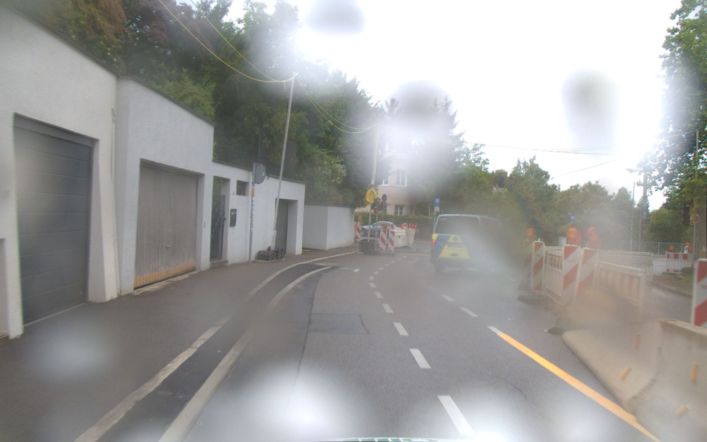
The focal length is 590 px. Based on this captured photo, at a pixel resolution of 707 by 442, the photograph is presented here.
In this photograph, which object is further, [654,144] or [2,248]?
[654,144]

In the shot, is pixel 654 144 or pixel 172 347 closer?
pixel 172 347

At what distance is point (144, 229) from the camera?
1109 cm

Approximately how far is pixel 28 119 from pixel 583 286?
7632mm

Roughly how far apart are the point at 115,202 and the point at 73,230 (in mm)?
1303

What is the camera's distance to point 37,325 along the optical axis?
7.64 meters

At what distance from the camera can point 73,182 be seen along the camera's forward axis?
859 centimetres

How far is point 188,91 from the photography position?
56.9 ft

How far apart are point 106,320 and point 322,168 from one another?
20.9m

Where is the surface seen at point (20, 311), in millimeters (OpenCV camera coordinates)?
(-3763, 995, 6600)

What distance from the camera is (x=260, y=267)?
56.4ft

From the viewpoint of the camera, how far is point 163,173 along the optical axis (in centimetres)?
1203

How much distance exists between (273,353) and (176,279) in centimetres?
643

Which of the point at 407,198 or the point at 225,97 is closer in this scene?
the point at 225,97

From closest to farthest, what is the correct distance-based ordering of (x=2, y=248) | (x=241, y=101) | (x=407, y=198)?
(x=2, y=248), (x=241, y=101), (x=407, y=198)

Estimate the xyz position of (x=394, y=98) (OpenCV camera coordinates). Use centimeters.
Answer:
(444, -1430, 7515)

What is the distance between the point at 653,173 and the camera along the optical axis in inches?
1215

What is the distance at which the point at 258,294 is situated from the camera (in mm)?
11453

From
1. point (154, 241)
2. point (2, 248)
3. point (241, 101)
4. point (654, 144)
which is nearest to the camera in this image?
point (2, 248)

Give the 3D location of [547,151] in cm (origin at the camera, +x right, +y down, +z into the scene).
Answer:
(848, -284, 2678)

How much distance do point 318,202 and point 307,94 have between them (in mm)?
4865

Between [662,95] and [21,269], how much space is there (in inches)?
1197

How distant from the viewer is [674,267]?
92.8 feet
